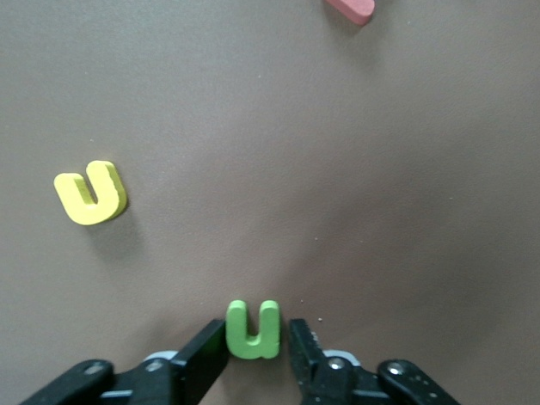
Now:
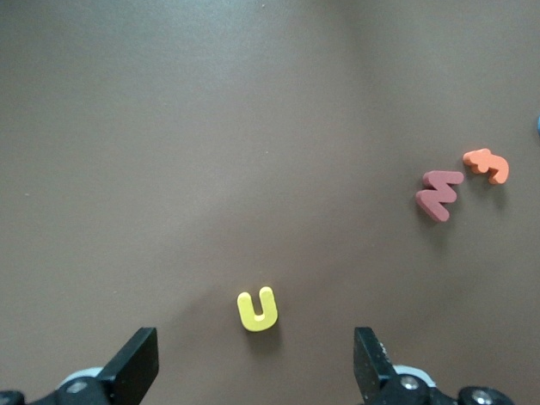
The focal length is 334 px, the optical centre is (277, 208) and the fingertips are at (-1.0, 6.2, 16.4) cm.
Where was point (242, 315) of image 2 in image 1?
[64, 203]
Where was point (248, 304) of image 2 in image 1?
[72, 189]
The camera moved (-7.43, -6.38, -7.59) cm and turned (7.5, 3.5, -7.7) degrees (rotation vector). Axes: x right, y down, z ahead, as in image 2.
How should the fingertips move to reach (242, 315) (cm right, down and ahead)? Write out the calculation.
Same point in image 1: (64, 203)
Lens distortion: small
Corrected for the turn = (64, 203) rotated by (-7.5, -3.5, 7.7) degrees = (34, 216)
Shift in x = 34 - 242 = -208 px
Pixels from centre = 34 - 277 = -243 px
Depth = (focal length × move right - pixels from centre × move ahead) / shift = (334 × (-7.43) - (-243) × (-7.59)) / (-208) = (-2481.62 - 1844.37) / (-208) = -4325.99 / (-208) = 20.8 cm
Right of the camera = (x - centre x) × depth / focal length = (242 - 277) × 20.8 / 334 = -2.2 cm
Down from the camera = (y - centre y) × depth / focal length = (315 - 208) × 20.8 / 334 = 6.7 cm
Offset = (right, down, depth) - fingertips = (-2.2, 6.7, 20.8) - (-1.0, 6.2, 16.4) = (-1.2, 0.5, 4.4) cm
Would closing now pinch that exact spot? no
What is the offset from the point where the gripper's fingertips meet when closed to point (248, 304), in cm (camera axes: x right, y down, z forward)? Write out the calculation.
Same point in image 1: (72, 189)
Lens distortion: small
Corrected for the turn = (72, 189) rotated by (-7.5, -3.5, 7.7) degrees = (45, 203)
Shift in x = 45 - 248 = -203 px
Pixels from centre = 45 - 277 = -232 px
Depth = (focal length × move right - pixels from centre × move ahead) / shift = (334 × (-7.43) - (-232) × (-7.59)) / (-203) = (-2481.62 - 1760.88) / (-203) = -4242.5 / (-203) = 20.9 cm
Right of the camera = (x - centre x) × depth / focal length = (248 - 277) × 20.9 / 334 = -1.8 cm
Down from the camera = (y - centre y) × depth / focal length = (304 - 208) × 20.9 / 334 = 6.0 cm
Offset = (right, down, depth) - fingertips = (-1.8, 6.0, 20.9) - (-1.0, 6.2, 16.4) = (-0.8, -0.2, 4.5) cm
Would closing now pinch that exact spot? no
